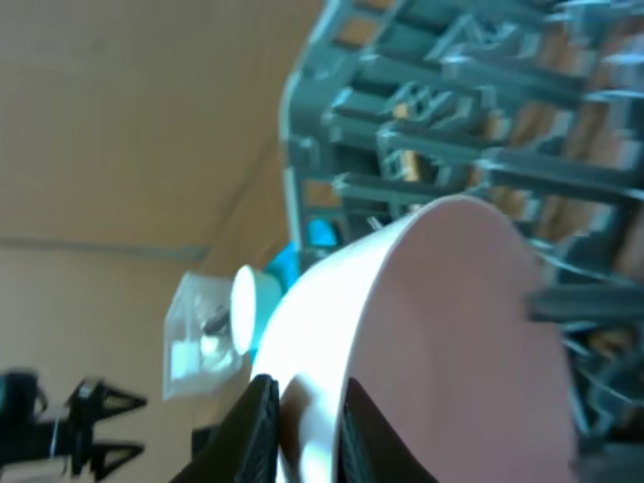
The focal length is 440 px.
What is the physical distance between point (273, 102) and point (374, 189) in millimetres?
376

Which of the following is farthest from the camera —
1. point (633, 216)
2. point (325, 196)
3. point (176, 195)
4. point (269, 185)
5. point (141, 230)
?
point (141, 230)

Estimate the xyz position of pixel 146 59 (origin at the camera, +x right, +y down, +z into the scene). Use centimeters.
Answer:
(-20.8, -21.6, 50.7)

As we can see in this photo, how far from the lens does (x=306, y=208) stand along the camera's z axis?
1.019ft

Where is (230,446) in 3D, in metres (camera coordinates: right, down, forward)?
(-0.013, 0.029, 0.062)

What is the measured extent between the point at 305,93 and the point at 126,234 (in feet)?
2.589

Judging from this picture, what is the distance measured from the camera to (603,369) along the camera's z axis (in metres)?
0.202

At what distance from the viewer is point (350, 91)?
0.336 meters

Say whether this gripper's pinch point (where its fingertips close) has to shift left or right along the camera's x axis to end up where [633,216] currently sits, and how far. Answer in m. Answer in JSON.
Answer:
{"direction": "right", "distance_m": 0.143}

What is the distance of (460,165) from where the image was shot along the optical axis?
29.1 cm

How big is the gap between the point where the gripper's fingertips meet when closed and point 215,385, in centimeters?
81.3

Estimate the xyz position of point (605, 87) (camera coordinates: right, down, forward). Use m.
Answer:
(0.135, -0.073, 0.210)

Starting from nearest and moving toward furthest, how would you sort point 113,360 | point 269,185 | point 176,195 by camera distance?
point 269,185, point 176,195, point 113,360

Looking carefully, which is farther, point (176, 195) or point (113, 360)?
point (113, 360)

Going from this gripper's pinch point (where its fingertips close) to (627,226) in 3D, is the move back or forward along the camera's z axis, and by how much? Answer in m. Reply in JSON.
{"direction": "forward", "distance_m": 0.105}

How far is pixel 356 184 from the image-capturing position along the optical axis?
270 millimetres

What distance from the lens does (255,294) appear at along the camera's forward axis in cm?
55.3

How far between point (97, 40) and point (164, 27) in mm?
80

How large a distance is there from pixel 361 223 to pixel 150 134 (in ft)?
1.490

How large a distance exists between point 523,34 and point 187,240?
917mm

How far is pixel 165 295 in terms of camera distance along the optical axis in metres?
1.149

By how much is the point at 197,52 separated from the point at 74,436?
0.524 m

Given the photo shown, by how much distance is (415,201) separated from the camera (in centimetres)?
29.4

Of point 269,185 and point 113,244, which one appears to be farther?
point 113,244

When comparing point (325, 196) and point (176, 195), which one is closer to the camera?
point (325, 196)

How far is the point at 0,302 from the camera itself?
99.6 cm

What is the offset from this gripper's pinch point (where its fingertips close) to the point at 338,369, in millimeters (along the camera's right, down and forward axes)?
(7, -10, -13)
